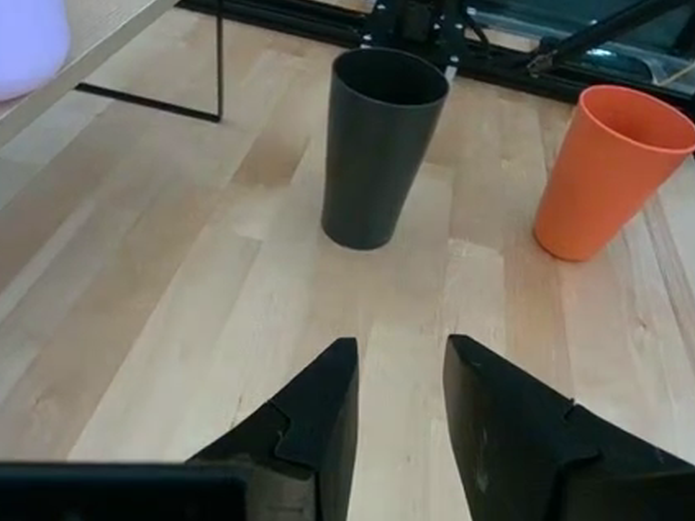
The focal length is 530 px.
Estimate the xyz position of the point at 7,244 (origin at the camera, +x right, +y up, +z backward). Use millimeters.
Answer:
(-234, 11, -363)

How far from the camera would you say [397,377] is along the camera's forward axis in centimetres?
34.2

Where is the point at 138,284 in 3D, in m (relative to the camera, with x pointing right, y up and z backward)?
(-0.141, -0.016, -0.358)

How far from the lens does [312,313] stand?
0.366 m

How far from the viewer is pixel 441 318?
1.252 feet

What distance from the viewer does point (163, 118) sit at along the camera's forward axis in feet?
1.636

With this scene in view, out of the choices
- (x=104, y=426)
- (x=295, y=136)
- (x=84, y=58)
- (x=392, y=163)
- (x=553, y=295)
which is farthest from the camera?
(x=295, y=136)

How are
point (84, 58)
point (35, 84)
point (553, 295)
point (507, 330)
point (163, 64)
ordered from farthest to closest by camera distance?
point (163, 64) > point (553, 295) > point (507, 330) > point (84, 58) > point (35, 84)

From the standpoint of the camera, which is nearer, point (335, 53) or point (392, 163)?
point (392, 163)

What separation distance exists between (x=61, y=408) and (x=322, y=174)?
0.921 ft

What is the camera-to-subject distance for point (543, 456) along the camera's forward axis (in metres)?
0.061

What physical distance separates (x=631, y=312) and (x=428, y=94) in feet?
0.779

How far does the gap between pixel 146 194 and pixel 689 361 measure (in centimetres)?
43.6

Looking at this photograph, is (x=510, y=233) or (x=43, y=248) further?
(x=510, y=233)

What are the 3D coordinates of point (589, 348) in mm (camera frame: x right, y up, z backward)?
(177, -64, -386)

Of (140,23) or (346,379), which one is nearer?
(346,379)

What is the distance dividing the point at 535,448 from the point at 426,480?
0.838ft

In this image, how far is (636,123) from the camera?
407 millimetres

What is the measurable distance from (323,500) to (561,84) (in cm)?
69.5

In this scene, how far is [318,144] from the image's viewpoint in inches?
20.08

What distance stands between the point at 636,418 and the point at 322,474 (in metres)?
0.356

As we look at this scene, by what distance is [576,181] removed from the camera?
395 mm

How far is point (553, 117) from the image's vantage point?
63.4cm
